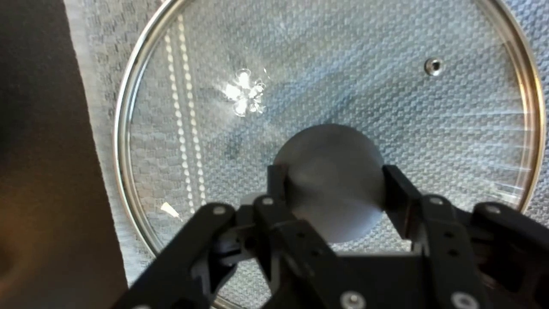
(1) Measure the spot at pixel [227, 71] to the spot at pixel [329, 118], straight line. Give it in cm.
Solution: The spot at pixel [227, 71] and the spot at pixel [329, 118] are 6.8 centimeters apart.
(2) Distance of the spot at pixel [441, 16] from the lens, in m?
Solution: Along the camera's viewing axis, the spot at pixel [441, 16] is 0.178 meters out.
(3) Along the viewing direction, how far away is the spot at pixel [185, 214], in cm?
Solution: The spot at pixel [185, 214] lies at roughly 21.7 centimeters from the camera.
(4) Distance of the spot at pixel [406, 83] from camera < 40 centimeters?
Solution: yep
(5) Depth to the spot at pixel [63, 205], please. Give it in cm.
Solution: The estimated depth of the spot at pixel [63, 205] from the camera is 22.0 centimeters.
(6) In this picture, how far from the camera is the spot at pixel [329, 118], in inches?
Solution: The z-distance from the camera to the spot at pixel [329, 118] is 7.7 inches.
